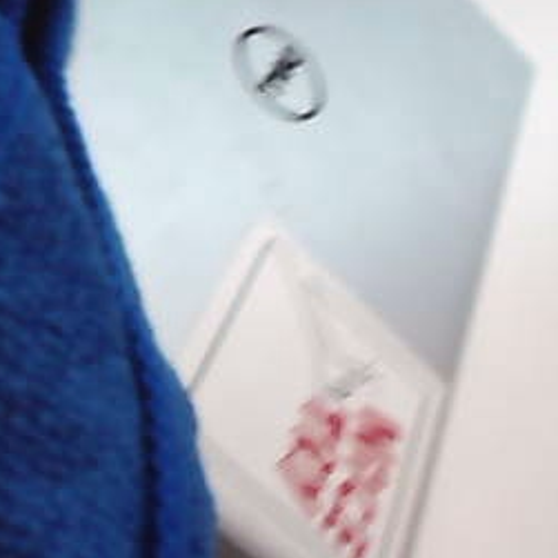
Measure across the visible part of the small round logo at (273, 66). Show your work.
True span ≈ 4.1 cm
Opposite edges: (241, 34), (319, 113)
Span in pixels = √((319 − 241)² + (113 − 34)²) = 111 px
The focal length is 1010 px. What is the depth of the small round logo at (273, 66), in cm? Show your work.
Depth = focal length × true span ÷ span in pixels = 1010 × 4.1 ÷ 111 = 37.3 cm
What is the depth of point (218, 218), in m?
0.316
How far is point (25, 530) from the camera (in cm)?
9.3
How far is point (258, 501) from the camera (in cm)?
27.5
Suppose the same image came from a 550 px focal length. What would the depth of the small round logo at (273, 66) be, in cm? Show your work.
Depth = focal length × true span ÷ span in pixels = 550 × 4.1 ÷ 111 = 20.3 cm
